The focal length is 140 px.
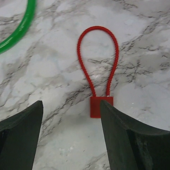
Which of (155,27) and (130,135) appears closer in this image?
(130,135)

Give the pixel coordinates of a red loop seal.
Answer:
(98, 71)

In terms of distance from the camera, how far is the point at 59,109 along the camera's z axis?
0.217 meters

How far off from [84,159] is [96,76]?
13.0 cm

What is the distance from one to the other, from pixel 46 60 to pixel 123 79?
0.404 feet

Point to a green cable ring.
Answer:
(8, 42)

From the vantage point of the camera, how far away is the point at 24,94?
21.8 centimetres

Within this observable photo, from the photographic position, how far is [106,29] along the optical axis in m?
0.214

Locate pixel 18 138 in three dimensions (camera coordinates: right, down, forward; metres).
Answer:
(-0.041, 0.034, 0.083)

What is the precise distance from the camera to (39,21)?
220 mm

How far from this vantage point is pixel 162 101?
21.6 centimetres

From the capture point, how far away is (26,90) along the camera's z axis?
0.717 feet

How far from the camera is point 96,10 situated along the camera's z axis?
219mm

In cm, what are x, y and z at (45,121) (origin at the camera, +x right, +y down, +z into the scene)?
(-6.3, 5.9, 21.7)

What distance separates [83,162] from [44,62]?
17.0cm

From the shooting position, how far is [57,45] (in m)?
0.219

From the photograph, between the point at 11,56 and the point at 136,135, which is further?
the point at 11,56

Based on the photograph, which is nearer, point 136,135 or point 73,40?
point 136,135

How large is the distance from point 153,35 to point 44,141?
23.7 centimetres
